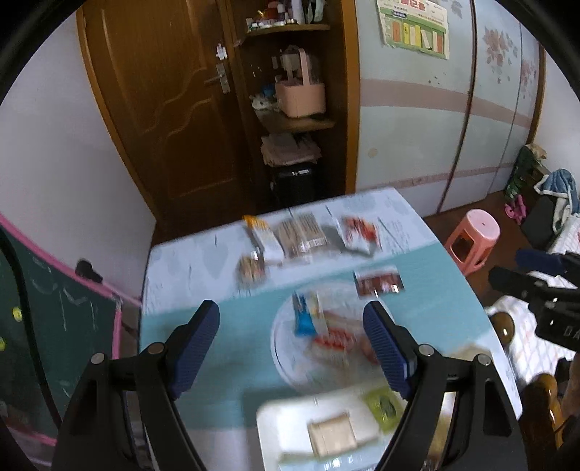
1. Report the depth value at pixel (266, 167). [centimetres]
Pixel (266, 167) sits about 139.7 cm away.
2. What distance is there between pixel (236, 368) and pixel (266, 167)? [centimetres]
approx 130.2 cm
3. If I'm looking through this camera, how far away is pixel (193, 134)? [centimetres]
I'd say 115.9 cm.
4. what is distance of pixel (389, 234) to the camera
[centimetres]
Its depth is about 43.6 cm.
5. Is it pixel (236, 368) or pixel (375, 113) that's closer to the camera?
Pixel (236, 368) is closer to the camera.
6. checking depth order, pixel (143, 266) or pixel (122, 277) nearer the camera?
It looks like pixel (122, 277) is nearer.
